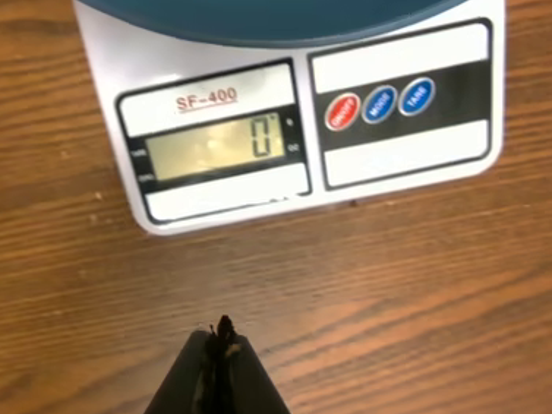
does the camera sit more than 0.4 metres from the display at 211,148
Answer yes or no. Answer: No.
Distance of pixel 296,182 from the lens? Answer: It's roughly 0.195 metres from the lens.
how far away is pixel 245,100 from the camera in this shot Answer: 0.178 metres or so.
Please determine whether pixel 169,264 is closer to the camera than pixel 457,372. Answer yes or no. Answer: Yes.
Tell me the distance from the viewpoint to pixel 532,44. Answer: The depth is 0.205 metres.
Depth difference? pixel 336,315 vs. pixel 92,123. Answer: About 0.040 metres further away.
